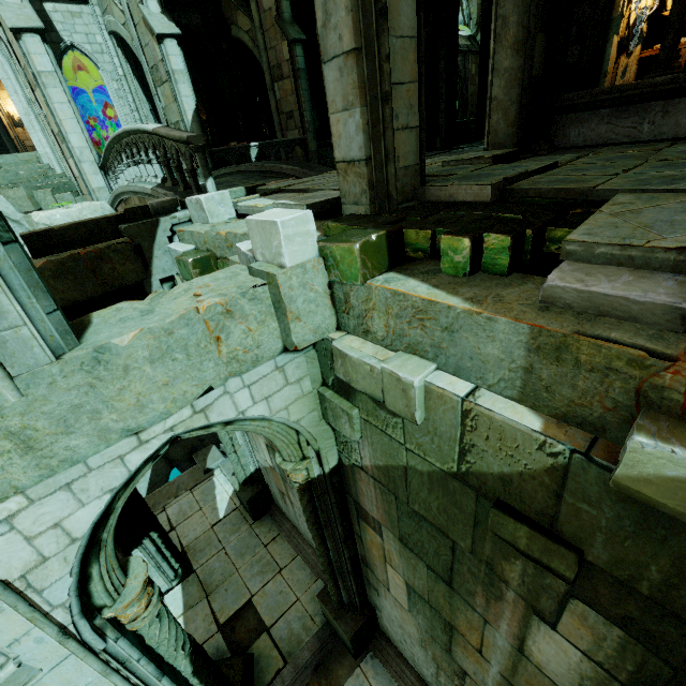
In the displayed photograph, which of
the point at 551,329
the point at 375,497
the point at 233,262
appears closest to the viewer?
the point at 551,329

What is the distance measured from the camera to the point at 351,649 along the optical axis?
21.3 feet

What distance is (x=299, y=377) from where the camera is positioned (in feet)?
12.2

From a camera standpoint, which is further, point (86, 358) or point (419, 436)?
point (419, 436)

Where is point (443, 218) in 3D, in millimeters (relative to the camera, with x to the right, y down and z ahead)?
(946, -1178, 3236)

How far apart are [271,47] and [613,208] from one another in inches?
792

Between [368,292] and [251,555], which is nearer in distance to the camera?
[368,292]

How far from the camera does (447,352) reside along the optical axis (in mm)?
2572

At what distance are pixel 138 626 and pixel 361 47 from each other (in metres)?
6.14

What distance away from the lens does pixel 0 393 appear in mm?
2082

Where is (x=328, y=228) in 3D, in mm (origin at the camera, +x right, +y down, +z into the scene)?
(-160, -1261, 3789)

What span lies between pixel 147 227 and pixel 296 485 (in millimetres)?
4827

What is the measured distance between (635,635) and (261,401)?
3238 millimetres

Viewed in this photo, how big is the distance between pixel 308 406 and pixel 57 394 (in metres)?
2.27

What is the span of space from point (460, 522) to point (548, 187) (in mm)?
3229

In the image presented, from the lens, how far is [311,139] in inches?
689

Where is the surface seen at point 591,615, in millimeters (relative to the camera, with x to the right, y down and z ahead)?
(1739, 1912, 2404)

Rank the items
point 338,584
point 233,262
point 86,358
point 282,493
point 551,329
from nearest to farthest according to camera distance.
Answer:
point 551,329 → point 86,358 → point 233,262 → point 338,584 → point 282,493

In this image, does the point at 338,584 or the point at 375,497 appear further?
the point at 338,584

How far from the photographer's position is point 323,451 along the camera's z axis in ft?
14.3

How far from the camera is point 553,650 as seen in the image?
290 cm

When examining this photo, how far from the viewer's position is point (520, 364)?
84.7 inches

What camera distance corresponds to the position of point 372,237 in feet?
9.39
